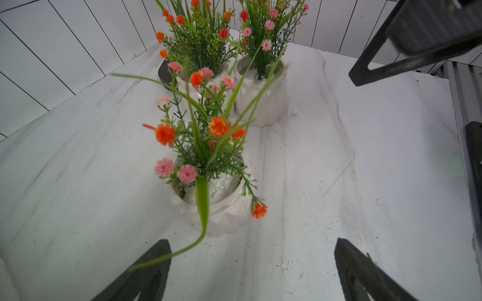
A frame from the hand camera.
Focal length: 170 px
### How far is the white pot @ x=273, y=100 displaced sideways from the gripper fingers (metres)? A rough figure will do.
0.04 metres right

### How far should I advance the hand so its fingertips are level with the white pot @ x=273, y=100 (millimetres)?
205 millimetres

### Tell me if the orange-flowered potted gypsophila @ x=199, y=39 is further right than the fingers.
no

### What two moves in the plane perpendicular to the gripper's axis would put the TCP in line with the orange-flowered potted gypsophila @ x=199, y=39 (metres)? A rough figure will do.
0.06 metres left, 0.11 metres up

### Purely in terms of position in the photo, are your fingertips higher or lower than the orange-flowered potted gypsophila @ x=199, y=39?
lower

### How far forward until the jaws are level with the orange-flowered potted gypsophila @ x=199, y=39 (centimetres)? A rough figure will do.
18 centimetres

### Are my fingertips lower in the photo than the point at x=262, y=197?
yes

